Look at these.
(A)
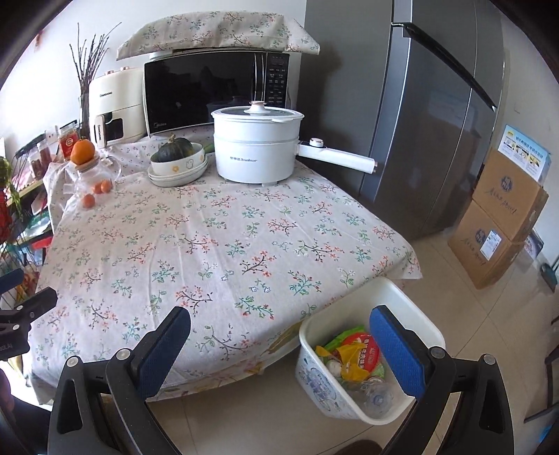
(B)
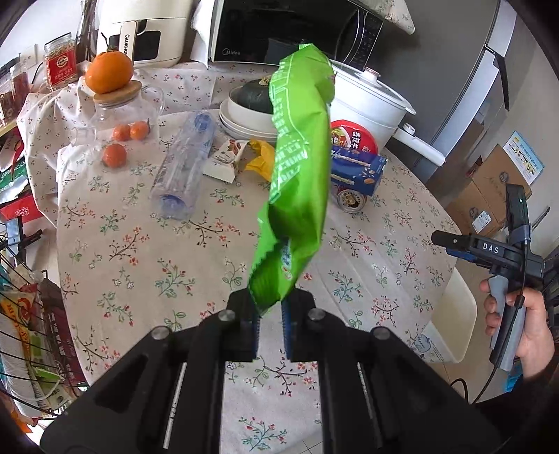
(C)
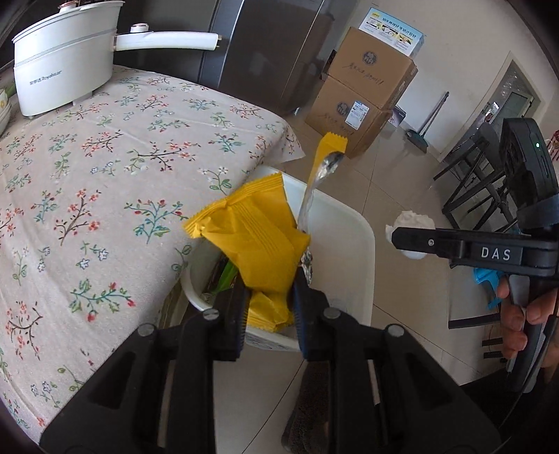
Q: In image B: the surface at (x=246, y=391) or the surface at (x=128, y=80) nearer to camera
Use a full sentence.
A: Depth-wise, of the surface at (x=246, y=391) and the surface at (x=128, y=80), the nearer is the surface at (x=246, y=391).
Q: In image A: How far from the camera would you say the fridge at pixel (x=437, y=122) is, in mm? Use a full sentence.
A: Seen from the camera, the fridge at pixel (x=437, y=122) lies at a depth of 458mm.
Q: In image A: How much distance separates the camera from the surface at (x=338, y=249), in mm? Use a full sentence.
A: Looking through the camera, the surface at (x=338, y=249) is about 375mm away.
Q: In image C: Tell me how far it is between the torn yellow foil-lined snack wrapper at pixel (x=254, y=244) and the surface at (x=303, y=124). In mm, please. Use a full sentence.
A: Measured in 3D, the distance from the torn yellow foil-lined snack wrapper at pixel (x=254, y=244) to the surface at (x=303, y=124) is 1077mm.
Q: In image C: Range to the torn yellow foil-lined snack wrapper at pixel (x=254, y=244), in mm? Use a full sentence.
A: Along the camera's viewing axis, the torn yellow foil-lined snack wrapper at pixel (x=254, y=244) is 103mm out.
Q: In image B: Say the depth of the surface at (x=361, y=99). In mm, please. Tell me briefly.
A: The surface at (x=361, y=99) is at a depth of 334mm.
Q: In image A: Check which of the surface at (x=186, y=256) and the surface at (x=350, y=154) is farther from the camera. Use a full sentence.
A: In terms of distance to the camera, between the surface at (x=186, y=256) and the surface at (x=350, y=154) the larger belongs to the surface at (x=350, y=154).
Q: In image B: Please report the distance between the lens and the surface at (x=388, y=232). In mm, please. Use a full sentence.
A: Along the camera's viewing axis, the surface at (x=388, y=232) is 348mm out.
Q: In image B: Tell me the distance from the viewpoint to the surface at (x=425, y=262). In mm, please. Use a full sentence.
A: The camera sees the surface at (x=425, y=262) at a depth of 327mm.
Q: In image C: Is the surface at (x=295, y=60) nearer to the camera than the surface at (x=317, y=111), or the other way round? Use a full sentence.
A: Of the surface at (x=317, y=111) and the surface at (x=295, y=60), the camera is closer to the surface at (x=295, y=60).
